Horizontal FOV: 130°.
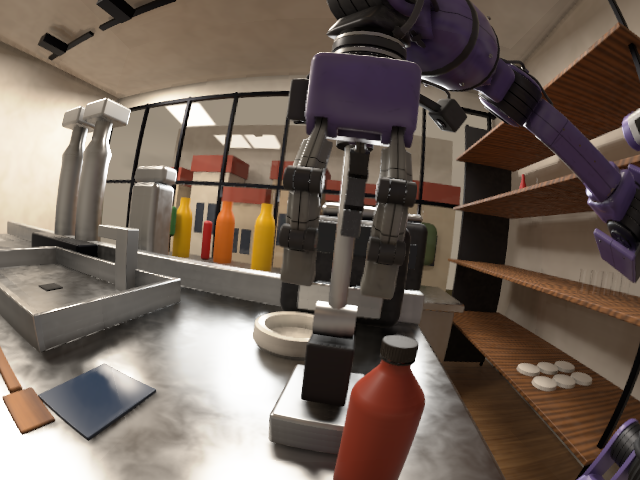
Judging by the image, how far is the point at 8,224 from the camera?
1.48 meters

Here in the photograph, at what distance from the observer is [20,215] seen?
2368 millimetres

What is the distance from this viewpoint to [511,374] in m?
1.14

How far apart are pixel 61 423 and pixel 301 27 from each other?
3255mm

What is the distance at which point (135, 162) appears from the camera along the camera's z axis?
12.124ft

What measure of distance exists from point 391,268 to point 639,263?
0.57 meters

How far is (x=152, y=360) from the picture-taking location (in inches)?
20.00

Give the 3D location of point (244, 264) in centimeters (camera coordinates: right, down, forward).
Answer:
(-72.1, 23.4, 262.8)

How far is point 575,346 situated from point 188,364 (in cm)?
226.0

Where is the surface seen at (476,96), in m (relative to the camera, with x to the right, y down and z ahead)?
(2.103, -1.928, 3.057)

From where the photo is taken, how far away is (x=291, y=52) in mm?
2842

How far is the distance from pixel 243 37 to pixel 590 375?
13.788ft

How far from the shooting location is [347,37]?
177 millimetres

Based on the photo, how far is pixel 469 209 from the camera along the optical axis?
7.603 ft

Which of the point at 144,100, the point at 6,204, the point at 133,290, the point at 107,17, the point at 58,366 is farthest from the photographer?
the point at 144,100

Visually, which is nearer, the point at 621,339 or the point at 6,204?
the point at 621,339

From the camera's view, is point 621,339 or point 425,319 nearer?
point 621,339

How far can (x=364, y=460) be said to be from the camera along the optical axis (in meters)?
0.24

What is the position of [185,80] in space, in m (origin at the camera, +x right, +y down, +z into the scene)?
(-2.063, -2.446, 3.519)

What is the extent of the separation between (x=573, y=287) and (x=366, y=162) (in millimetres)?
1522

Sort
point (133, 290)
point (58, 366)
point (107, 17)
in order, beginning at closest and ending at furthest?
point (58, 366)
point (133, 290)
point (107, 17)

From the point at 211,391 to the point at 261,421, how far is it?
4.88 inches

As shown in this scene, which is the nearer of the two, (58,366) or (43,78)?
(58,366)
